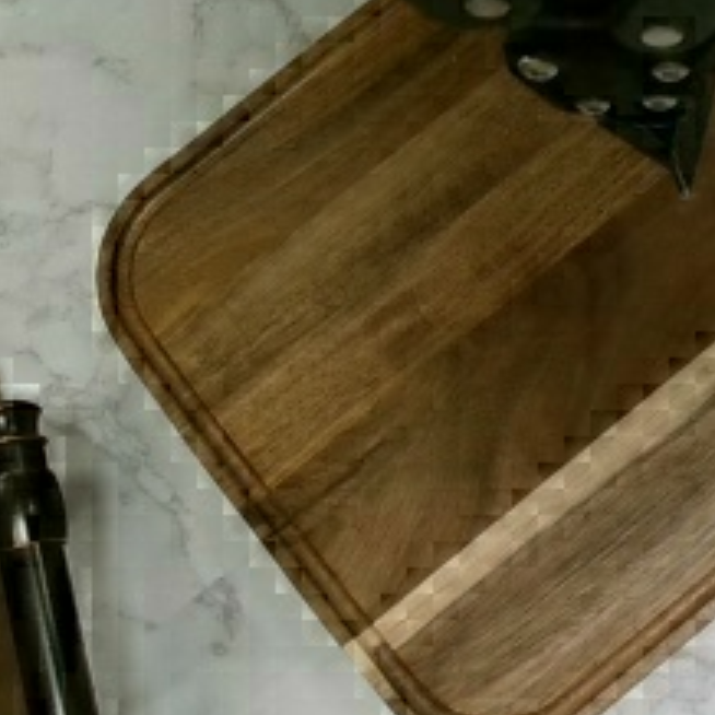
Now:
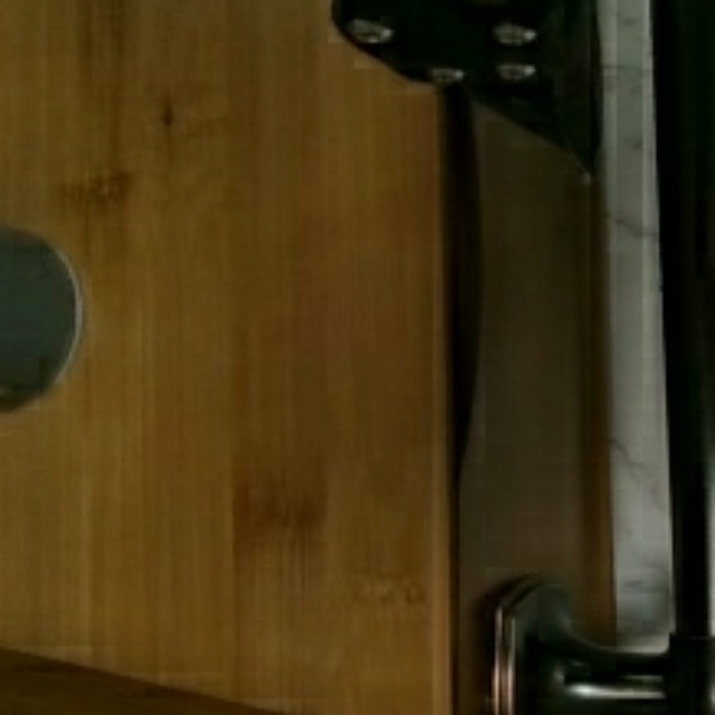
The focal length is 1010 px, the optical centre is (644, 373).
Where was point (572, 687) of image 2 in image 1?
out of view
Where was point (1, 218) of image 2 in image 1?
out of view
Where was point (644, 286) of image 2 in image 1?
out of view
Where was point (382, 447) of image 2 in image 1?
out of view
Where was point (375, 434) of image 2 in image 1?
out of view
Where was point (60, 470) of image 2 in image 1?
out of view
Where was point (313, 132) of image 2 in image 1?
out of view
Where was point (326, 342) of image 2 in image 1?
out of view
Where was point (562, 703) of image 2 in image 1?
out of view
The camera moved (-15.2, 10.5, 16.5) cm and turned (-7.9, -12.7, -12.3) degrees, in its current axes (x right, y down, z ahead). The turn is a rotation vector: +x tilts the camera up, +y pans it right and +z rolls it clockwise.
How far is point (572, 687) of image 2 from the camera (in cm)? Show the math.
In image 1: out of view, so can't triangulate
Depth by eye ≈ 23.8 cm
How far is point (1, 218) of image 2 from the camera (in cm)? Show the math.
In image 1: out of view, so can't triangulate
Depth by eye ≈ 23.7 cm
